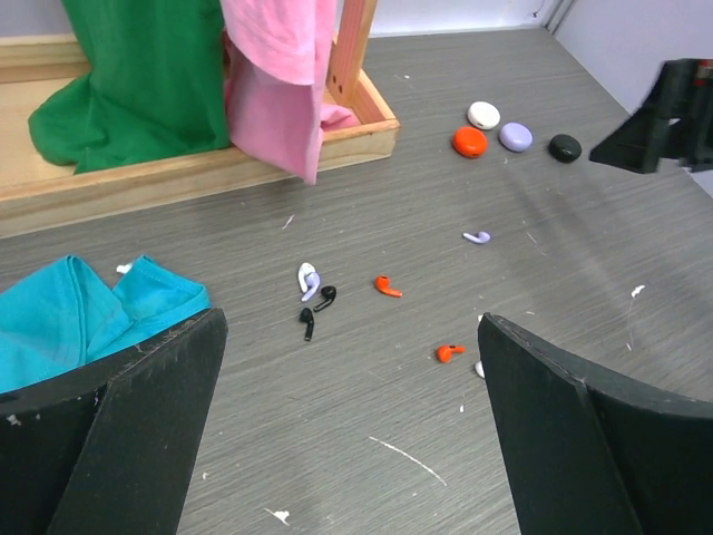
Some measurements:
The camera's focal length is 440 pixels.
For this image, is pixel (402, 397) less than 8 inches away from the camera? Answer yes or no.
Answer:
no
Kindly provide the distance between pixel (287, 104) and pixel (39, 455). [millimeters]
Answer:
362 millimeters
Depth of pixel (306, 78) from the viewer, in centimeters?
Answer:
28.3 centimeters
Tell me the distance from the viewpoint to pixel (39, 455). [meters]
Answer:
0.062 meters
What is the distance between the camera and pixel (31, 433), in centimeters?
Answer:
6.0 centimeters
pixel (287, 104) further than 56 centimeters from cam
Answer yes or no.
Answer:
no
